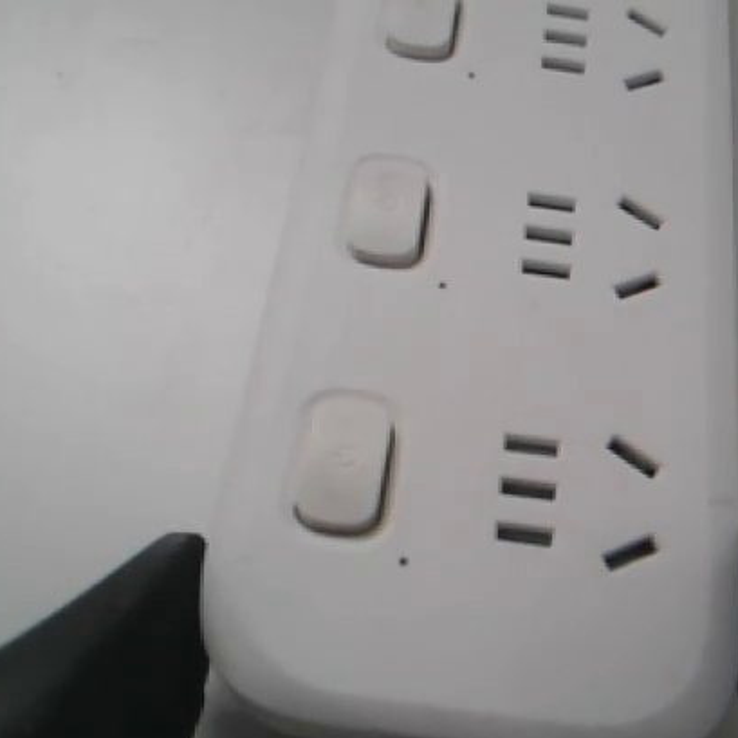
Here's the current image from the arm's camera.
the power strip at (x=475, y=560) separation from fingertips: 1.3 cm
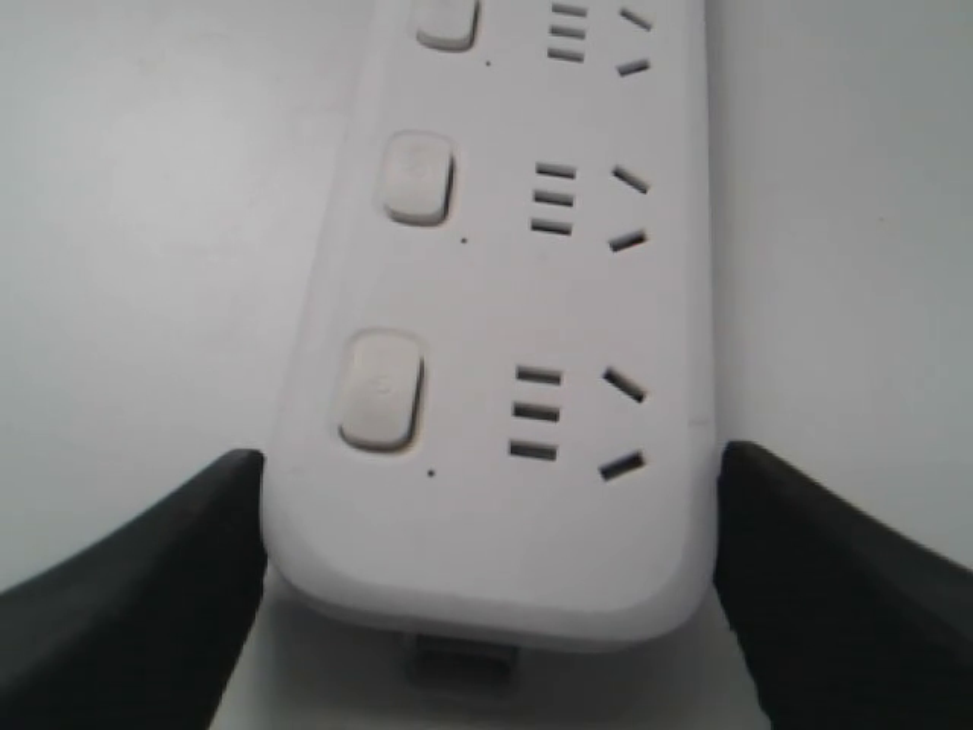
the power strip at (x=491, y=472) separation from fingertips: 1.3 cm
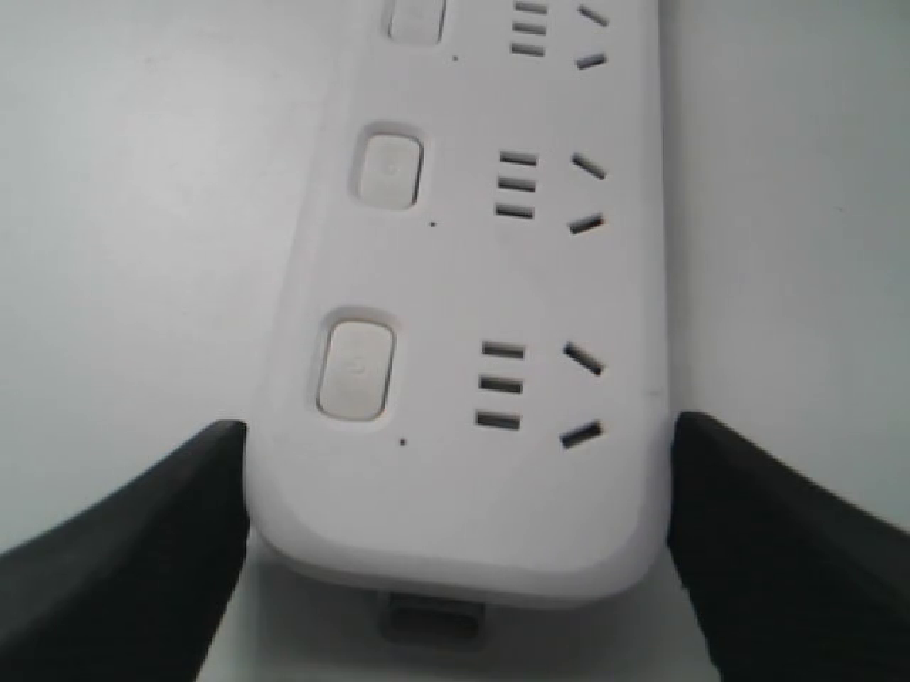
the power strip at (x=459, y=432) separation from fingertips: 1.4 cm
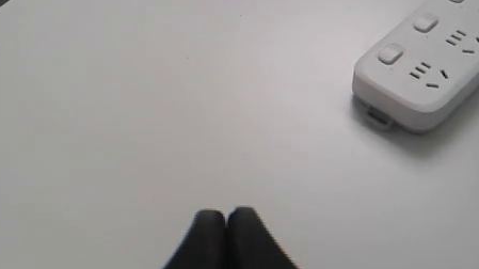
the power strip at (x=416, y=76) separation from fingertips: 29.4 cm
